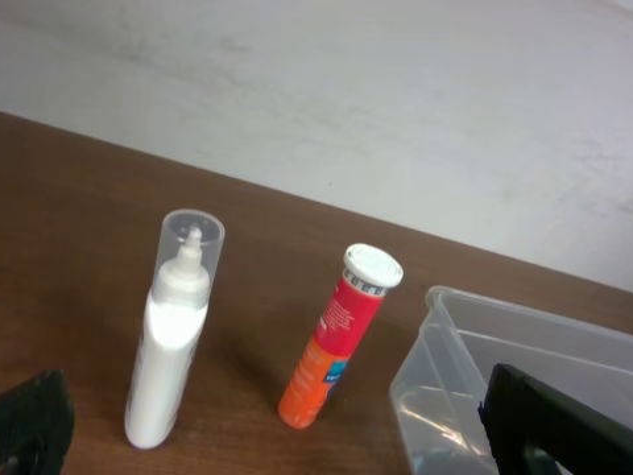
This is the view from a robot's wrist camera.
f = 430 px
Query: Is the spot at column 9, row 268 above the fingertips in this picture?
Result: Yes.
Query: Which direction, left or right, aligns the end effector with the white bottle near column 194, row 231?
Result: Confirmed: left.
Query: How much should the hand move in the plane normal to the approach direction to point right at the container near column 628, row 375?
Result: You'd move 294 millimetres to the right and 190 millimetres down.
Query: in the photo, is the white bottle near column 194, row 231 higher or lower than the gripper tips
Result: In the photo, the white bottle near column 194, row 231 appears higher than the gripper tips.
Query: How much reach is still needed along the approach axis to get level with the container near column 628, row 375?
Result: I'd say 202 millimetres.
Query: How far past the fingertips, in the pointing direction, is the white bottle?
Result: Around 111 millimetres forward.
